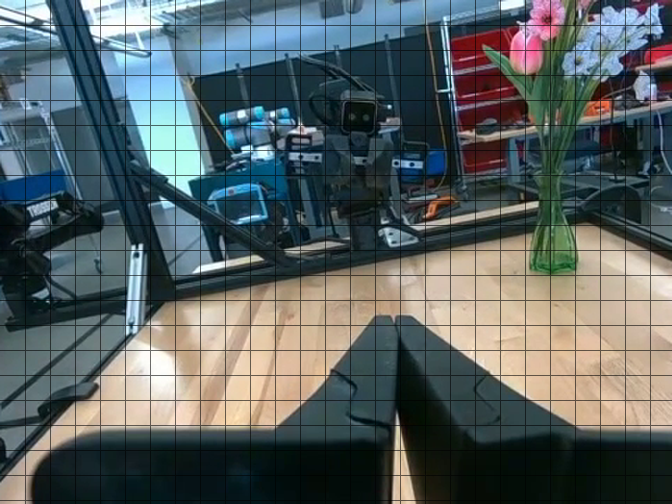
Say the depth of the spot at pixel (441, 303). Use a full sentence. The spot at pixel (441, 303) is at a depth of 56.4 cm.
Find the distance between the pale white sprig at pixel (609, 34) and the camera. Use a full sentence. The pale white sprig at pixel (609, 34) has a depth from the camera of 45.2 cm.
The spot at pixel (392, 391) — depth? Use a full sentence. The depth of the spot at pixel (392, 391) is 6.8 cm.
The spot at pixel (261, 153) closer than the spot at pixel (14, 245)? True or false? false
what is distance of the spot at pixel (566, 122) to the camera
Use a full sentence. The distance from the camera to the spot at pixel (566, 122) comes out to 49.8 cm.
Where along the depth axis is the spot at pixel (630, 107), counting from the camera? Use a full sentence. In camera coordinates, the spot at pixel (630, 107) has a depth of 280.3 cm.
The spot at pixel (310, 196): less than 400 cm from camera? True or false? true
